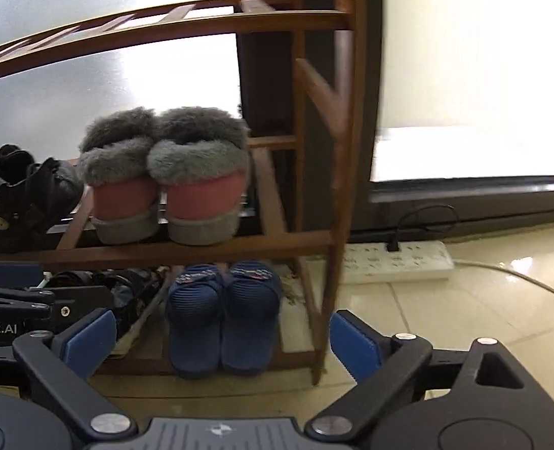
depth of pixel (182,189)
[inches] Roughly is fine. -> 13 inches
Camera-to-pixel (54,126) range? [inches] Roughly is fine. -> 21 inches
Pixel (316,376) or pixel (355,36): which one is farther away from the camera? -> pixel (316,376)
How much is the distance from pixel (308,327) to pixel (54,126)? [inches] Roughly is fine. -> 20 inches
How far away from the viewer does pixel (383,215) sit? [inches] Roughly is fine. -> 28 inches
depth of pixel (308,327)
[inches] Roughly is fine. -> 21 inches
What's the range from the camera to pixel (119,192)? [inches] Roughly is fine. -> 14 inches
